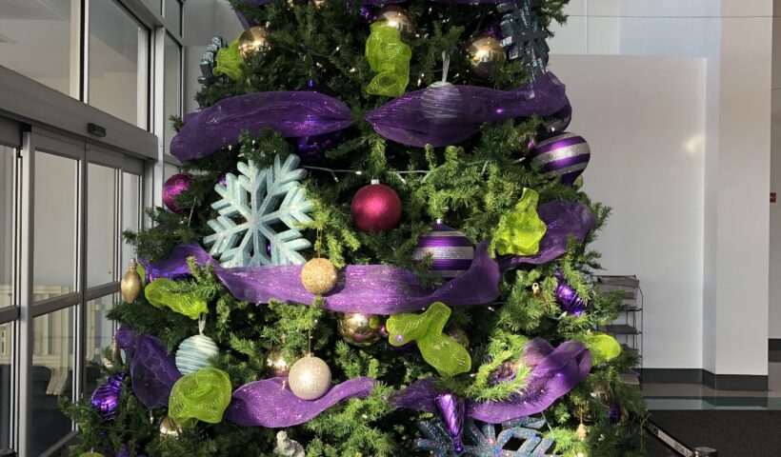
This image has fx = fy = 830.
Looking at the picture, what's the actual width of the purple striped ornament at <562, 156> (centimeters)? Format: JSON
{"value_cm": 16}
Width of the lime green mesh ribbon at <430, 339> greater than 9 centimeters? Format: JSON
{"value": true}
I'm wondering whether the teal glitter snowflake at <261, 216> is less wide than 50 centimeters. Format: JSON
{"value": true}
